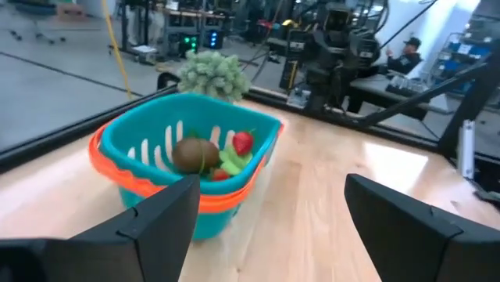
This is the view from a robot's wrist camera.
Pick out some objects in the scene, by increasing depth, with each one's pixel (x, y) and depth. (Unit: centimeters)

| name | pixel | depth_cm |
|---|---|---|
| teal plastic basket | [140, 142] | 30.9 |
| brown kiwi fruit | [191, 155] | 34.7 |
| red strawberry | [218, 175] | 35.1 |
| red strawberry | [243, 142] | 35.8 |
| green toy vegetable | [232, 163] | 36.1 |
| green artificial plant | [211, 74] | 48.5 |
| computer tower | [187, 42] | 442.9 |
| computer tower | [214, 38] | 449.2 |

